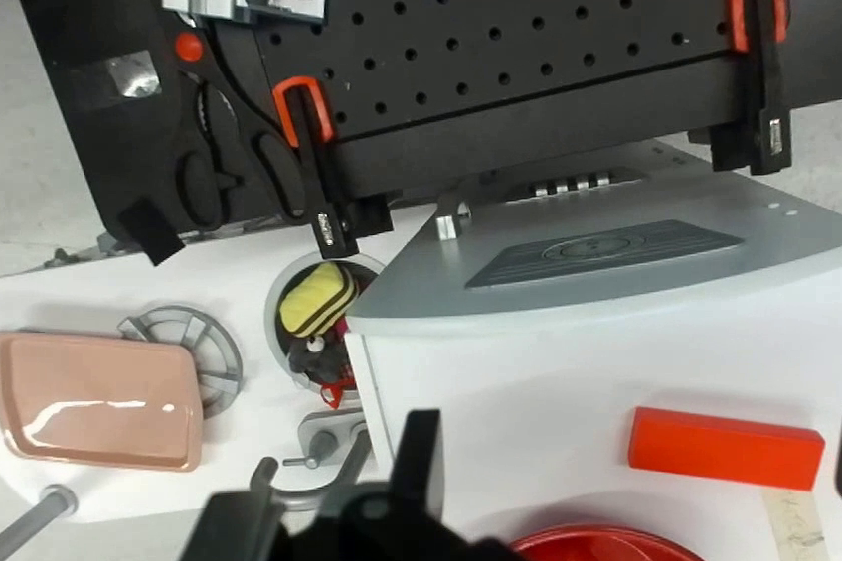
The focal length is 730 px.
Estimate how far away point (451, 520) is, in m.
0.396
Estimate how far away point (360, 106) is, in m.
0.442
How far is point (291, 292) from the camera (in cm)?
75.9
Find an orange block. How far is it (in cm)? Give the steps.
Pixel: (684, 443)
Edges: (630, 436), (818, 461)
Apparent span = √((818 − 630)² + (461 − 436)²) = 190 px
Real span ≈ 9.3 cm
Depth = focal length × real span / apparent span = 730 × 9.3 / 190 = 35.7 cm
